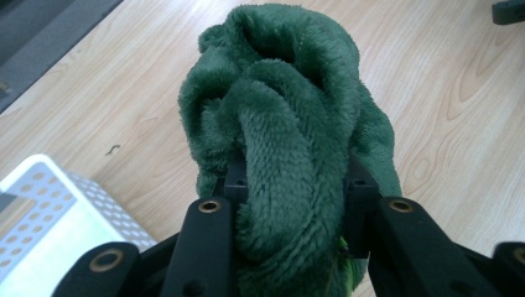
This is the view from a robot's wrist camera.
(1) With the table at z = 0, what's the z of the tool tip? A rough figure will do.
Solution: The tips are 7 inches up.
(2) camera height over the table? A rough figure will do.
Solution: It's 11 inches up.
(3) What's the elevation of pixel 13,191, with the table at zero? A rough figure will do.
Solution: Its height is 3 inches.
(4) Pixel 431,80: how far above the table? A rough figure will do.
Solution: It's 0 inches up.
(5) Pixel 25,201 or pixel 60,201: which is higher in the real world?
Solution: Pixel 25,201 is higher.
